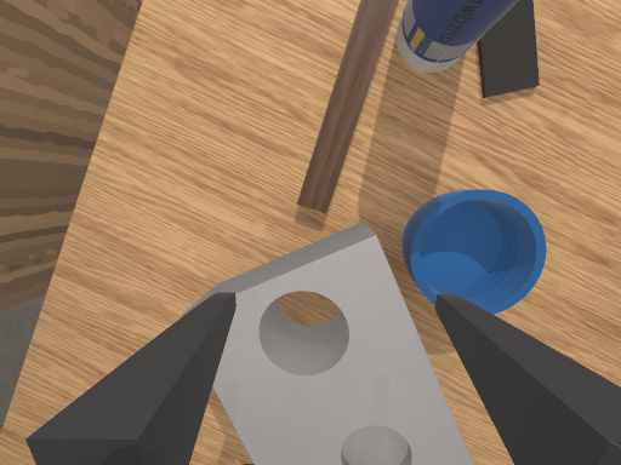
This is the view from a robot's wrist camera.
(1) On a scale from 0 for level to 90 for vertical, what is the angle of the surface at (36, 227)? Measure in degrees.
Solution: 90
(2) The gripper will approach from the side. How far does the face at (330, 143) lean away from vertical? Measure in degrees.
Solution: 90
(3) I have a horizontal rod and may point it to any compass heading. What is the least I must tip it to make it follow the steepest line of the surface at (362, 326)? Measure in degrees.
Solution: 0
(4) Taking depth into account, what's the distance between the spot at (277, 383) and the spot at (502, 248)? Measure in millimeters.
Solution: 158
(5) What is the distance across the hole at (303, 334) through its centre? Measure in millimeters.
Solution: 46
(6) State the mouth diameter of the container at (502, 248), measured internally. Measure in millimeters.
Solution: 61
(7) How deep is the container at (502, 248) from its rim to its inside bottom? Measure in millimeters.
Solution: 29
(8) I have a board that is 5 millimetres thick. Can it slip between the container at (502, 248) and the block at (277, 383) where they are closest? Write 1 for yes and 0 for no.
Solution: 1
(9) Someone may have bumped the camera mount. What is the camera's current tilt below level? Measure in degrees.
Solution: 80
